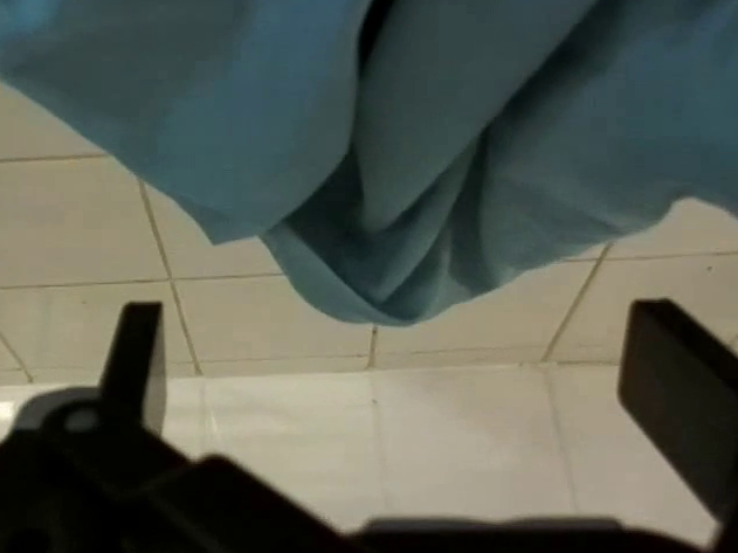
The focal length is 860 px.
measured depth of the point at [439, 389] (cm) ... 58.3
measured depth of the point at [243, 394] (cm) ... 56.3
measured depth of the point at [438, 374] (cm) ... 58.8
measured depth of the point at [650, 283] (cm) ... 50.6
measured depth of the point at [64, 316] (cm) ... 47.5
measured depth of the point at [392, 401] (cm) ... 57.4
